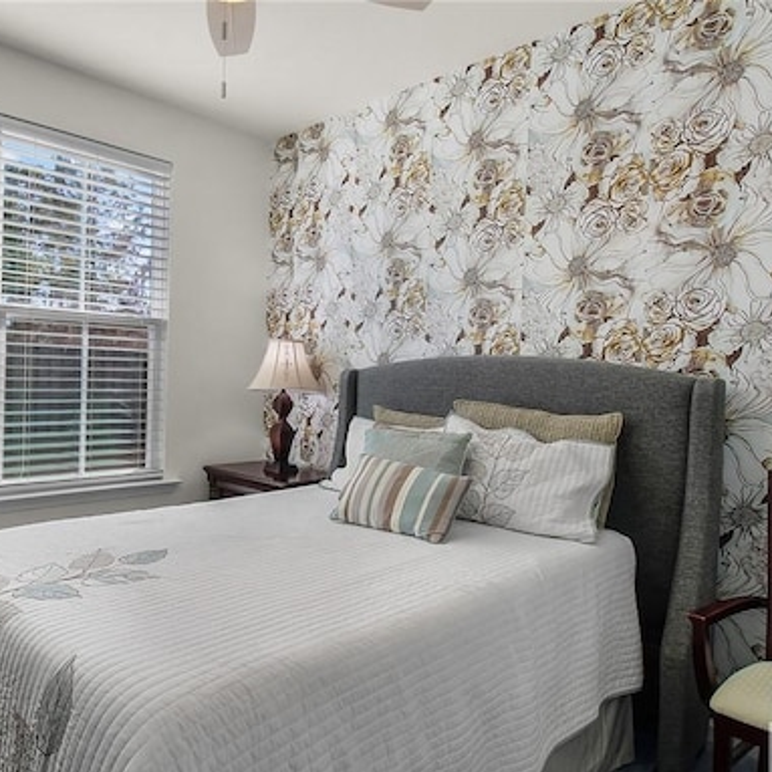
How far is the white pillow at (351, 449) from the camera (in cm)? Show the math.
Edge pixels: (366, 418), (330, 491)
True size ~ 36.6 cm
Size in the image = sqrt((366 - 330)**2 + (491 - 418)**2) = 81 px
Focal length ~ 640 px
Depth = focal length * true size / size in the image = 640 * 36.6 / 81 = 289.2 cm
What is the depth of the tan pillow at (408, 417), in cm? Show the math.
Edge pixels: (371, 413), (443, 426)
True size ~ 32.4 cm
Size in the image = sqrt((443 - 371)**2 + (426 - 413)**2) = 73 px
Depth = focal length * true size / size in the image = 640 * 32.4 / 73 = 284.1 cm
